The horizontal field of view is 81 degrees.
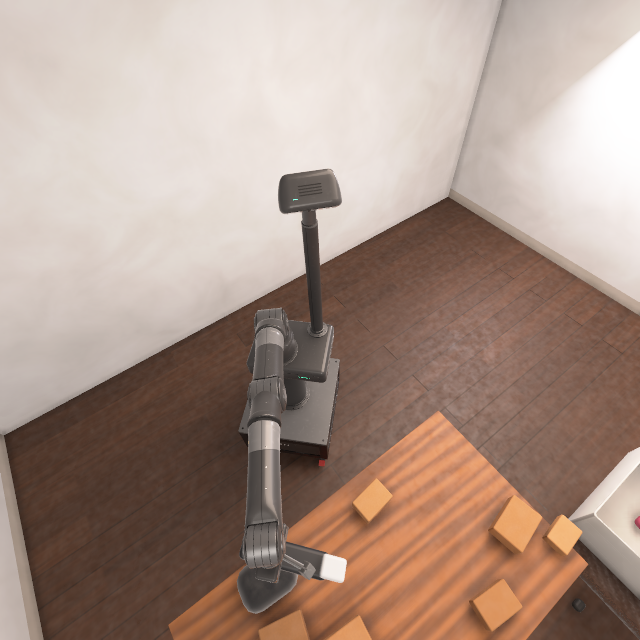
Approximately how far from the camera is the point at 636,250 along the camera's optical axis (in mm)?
2430

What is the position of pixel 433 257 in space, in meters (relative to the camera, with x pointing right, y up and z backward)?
(0.922, 0.508, -3.033)

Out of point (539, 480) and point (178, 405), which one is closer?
point (539, 480)

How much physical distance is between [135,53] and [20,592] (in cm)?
238.2

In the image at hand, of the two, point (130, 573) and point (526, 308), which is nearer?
point (130, 573)

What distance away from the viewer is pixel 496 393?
2304 millimetres

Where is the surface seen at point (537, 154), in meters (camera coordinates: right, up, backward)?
(1.543, 1.174, -2.647)

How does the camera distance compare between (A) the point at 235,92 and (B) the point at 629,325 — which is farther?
(B) the point at 629,325

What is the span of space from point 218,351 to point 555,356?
7.359ft

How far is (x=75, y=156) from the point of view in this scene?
1552mm

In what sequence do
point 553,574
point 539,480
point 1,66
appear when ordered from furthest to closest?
point 539,480, point 1,66, point 553,574

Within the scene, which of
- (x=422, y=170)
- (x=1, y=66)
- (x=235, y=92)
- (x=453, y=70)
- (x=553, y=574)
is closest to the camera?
(x=553, y=574)

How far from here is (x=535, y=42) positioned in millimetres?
2324

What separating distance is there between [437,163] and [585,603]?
2.929m

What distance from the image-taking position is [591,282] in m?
2.781

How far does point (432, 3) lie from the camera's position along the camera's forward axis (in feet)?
6.827

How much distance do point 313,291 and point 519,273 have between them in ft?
7.167

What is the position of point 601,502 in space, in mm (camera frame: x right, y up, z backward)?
(1009, -654, -1338)

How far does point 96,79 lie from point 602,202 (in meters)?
2.907

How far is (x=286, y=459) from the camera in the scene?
2.111 m

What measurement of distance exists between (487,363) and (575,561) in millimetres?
1368

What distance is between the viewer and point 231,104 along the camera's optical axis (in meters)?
1.790

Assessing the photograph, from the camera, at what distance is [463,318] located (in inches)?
104.54
